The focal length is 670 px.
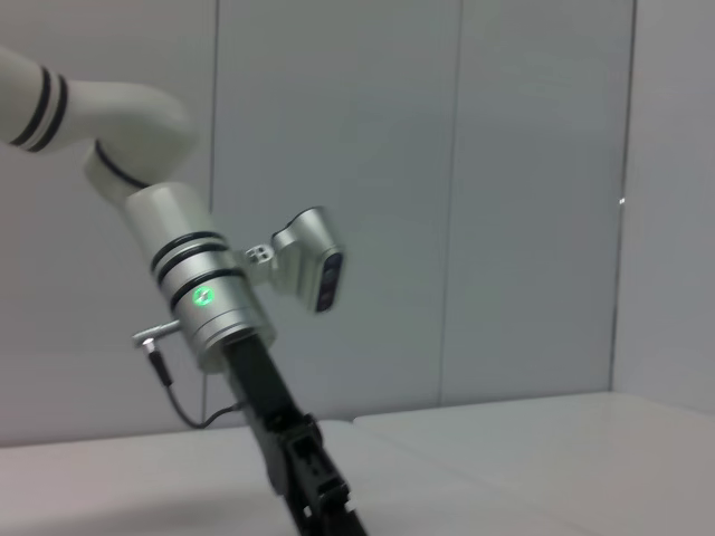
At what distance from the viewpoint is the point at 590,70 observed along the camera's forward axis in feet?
4.003

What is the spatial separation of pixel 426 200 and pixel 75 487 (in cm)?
63.3

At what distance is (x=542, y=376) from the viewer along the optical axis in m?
1.207

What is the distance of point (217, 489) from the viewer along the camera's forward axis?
0.674 m

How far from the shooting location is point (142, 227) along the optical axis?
1.677ft

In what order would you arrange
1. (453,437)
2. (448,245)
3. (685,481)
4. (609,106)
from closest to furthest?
1. (685,481)
2. (453,437)
3. (448,245)
4. (609,106)

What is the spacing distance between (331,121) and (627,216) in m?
0.629

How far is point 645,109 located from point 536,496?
0.825m

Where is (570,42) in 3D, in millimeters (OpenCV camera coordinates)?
(360, -396, 1190)

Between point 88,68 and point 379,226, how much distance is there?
0.441 metres

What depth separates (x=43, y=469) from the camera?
2.307 ft

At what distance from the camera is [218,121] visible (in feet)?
2.884

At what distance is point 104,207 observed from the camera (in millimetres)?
813

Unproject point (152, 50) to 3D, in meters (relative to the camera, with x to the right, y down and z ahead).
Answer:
(-0.258, -0.267, 0.832)

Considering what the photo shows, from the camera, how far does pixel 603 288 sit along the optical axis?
1.271 meters

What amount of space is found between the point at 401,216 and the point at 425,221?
0.045 m

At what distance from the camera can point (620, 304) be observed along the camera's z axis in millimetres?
1280

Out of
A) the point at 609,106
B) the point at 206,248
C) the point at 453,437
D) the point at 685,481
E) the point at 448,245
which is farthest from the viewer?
the point at 609,106

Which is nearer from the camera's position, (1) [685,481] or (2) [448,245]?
(1) [685,481]

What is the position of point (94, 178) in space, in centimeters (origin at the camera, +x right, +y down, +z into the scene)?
(-21.3, -7.3, 54.0)

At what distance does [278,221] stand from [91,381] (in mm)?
311

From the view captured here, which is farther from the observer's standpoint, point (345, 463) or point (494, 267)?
point (494, 267)

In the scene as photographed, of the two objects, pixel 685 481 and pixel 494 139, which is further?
pixel 494 139
